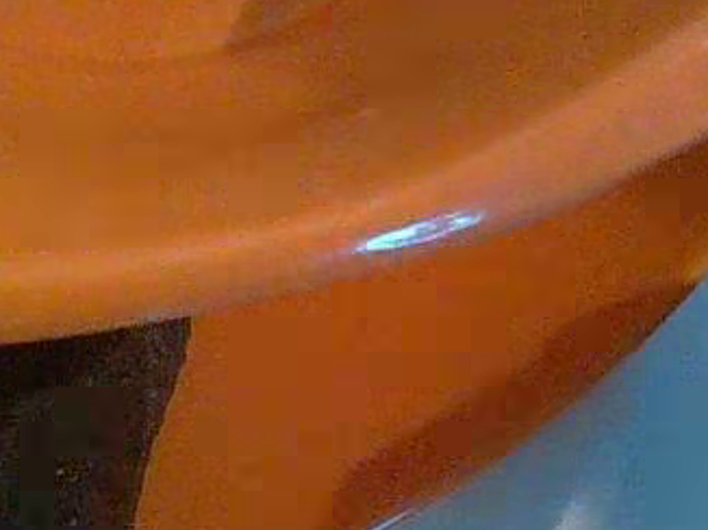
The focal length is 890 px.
For this image, determine the depth of the spot at pixel (38, 415). I need it in mm. Number only.

68

For this image, determine the depth of the spot at pixel (305, 511). I need it in mm. Number only.

91

For this image, determine the depth of the spot at pixel (77, 259). I need it in mm. Number only.

53

For this image, determine the depth of the spot at pixel (463, 446). I need it in mm. Number only.

95

For this image, determine the depth of the spot at pixel (468, 424). I need it in mm. Number only.

96

For this image, determine the depth of the spot at pixel (609, 85). I need it in mm. Number only.

52

Give the depth of the spot at pixel (457, 455) relative to the camera. I need it in mm. Number only.

94

